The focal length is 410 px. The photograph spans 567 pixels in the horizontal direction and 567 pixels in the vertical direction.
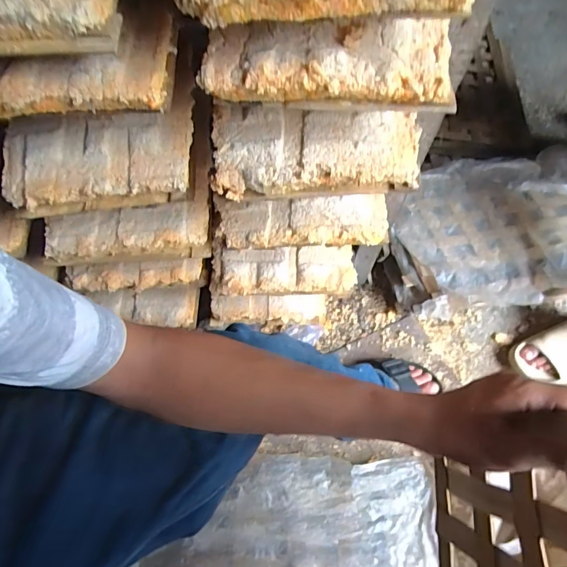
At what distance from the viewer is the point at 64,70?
36.3 cm

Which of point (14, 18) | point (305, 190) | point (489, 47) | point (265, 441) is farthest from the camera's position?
point (489, 47)

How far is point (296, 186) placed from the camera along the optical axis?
0.44 m

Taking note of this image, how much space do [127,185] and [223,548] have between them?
23.63 inches

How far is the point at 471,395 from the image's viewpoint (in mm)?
315

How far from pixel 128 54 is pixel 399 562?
811 mm

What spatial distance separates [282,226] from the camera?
0.55 metres

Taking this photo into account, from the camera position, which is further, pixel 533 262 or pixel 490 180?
pixel 490 180

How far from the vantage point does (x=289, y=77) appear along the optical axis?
1.146ft

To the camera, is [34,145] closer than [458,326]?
Yes

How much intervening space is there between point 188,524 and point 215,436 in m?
0.13

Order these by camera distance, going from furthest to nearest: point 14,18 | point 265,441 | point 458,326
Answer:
1. point 458,326
2. point 265,441
3. point 14,18

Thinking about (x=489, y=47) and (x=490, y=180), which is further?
(x=489, y=47)

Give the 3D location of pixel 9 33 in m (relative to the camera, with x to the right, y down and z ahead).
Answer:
(-0.208, -0.190, 0.310)

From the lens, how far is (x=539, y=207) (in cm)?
100.4

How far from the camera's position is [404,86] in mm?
356

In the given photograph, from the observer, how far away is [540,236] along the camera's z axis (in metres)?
0.95

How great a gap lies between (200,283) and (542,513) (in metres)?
0.55

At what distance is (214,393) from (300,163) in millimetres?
252

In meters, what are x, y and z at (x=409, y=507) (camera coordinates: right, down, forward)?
(0.221, 0.393, 0.718)

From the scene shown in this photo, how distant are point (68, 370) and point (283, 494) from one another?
55.9 cm

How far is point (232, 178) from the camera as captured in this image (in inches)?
17.59

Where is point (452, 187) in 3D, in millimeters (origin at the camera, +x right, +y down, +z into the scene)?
(420, -238, 1016)
